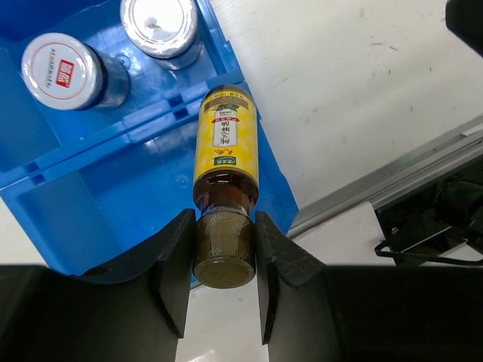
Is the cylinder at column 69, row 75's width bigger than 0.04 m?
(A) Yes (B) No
A
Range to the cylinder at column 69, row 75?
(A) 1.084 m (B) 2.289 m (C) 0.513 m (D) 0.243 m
D
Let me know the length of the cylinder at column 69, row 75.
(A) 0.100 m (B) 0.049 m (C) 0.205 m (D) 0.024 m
A
